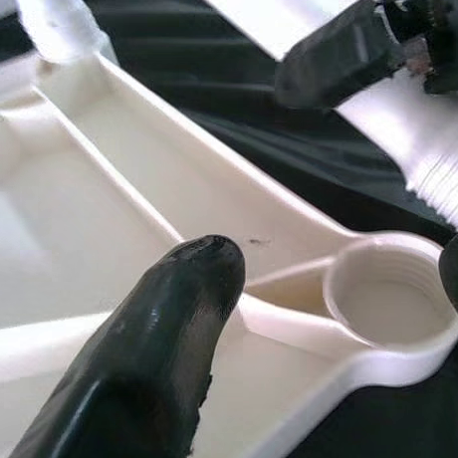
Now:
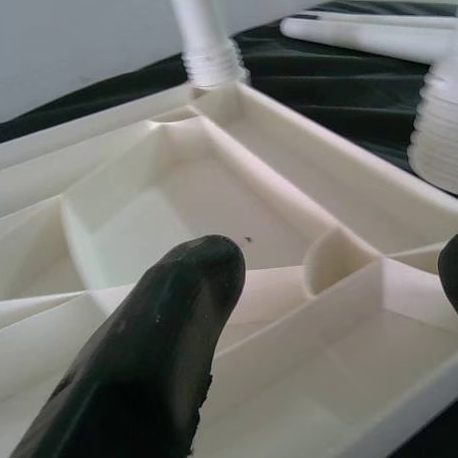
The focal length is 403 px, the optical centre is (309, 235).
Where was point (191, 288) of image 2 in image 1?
on the gripper
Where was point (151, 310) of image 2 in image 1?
on the gripper
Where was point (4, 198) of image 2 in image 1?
out of view
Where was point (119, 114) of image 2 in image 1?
out of view
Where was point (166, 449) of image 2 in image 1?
on the gripper
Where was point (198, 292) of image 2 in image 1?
on the gripper
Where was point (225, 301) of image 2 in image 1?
on the gripper
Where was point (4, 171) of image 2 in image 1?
out of view
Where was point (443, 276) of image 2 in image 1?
on the gripper
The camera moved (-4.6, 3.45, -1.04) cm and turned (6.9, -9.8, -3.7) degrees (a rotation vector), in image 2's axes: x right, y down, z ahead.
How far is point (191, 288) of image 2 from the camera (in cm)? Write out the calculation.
Same point in image 1: it moves with the camera, so can't triangulate
Estimated depth ≈ 7.3 cm
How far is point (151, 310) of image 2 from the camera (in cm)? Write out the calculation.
Same point in image 1: it moves with the camera, so can't triangulate
Estimated depth ≈ 6.4 cm
